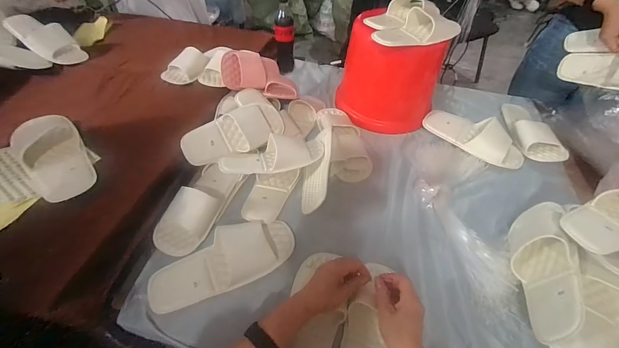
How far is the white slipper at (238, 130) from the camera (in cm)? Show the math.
Edges: (185, 158), (278, 112)
True span parallel to the image plane ≈ 23.6 cm
Span in the image = √((278 − 185)² + (158 − 112)²) = 104 px
Focal length ≈ 310 px
Distance from the camera = focal length × true span / span in the image = 310 × 23.6 / 104 = 70.3 cm
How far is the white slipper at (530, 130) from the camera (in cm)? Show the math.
Edges: (505, 103), (551, 162)
True span parallel to the image plane ≈ 21.6 cm
Span in the image = √((551 − 505)² + (162 − 103)²) = 75 px
Distance from the camera = focal length × true span / span in the image = 310 × 21.6 / 75 = 89.3 cm
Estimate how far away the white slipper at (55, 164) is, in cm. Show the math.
Edges: (0, 158), (100, 158)
True span parallel to the image plane ≈ 19.4 cm
Span in the image = 100 − 0 = 100 px
Distance from the camera = focal length × true span / span in the image = 310 × 19.4 / 100 = 60.1 cm
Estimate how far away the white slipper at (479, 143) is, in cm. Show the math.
Edges: (429, 112), (524, 160)
True span parallel to the image plane ≈ 29.1 cm
Span in the image = √((524 − 429)² + (160 − 112)²) = 106 px
Distance from the camera = focal length × true span / span in the image = 310 × 29.1 / 106 = 85.1 cm
